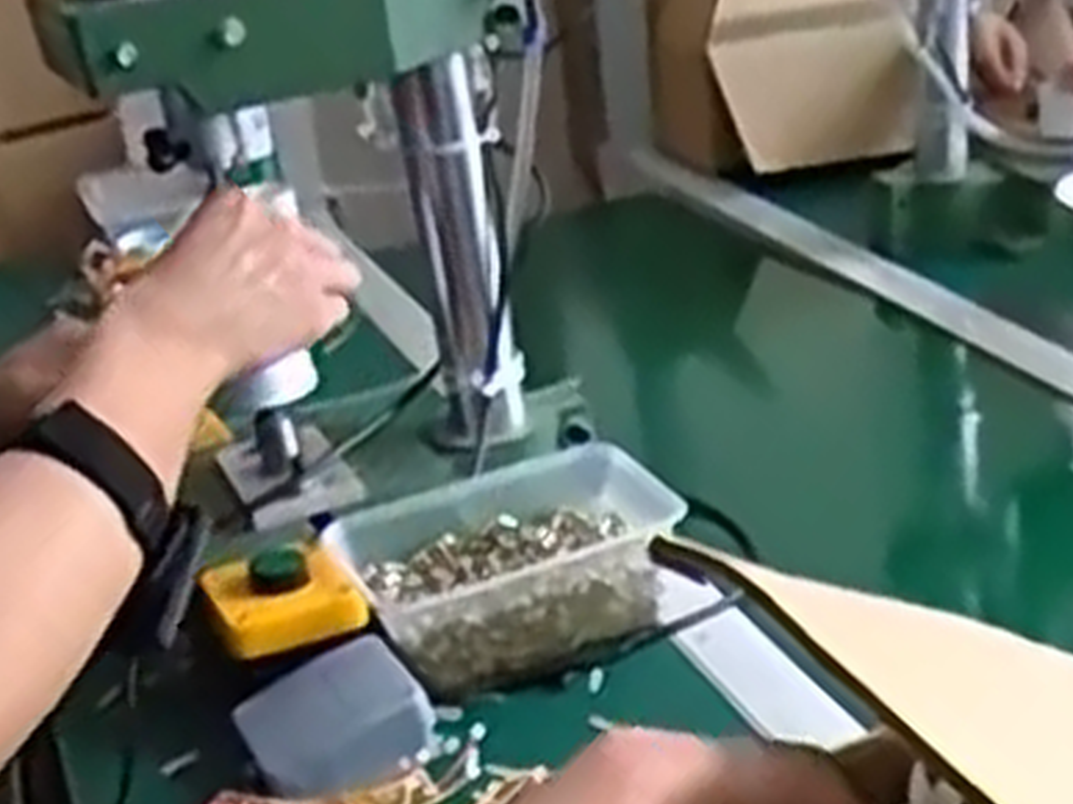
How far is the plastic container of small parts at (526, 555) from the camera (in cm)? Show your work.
Opposite edges: (370, 605), (688, 508)
Real size ≈ 17.3 cm
Apparent size = √((688 - 370)² + (605 - 508)²) = 332 px
Focal length ≈ 1760 px
Distance = focal length × real size / apparent size = 1760 × 17.3 / 332 = 91.7 cm
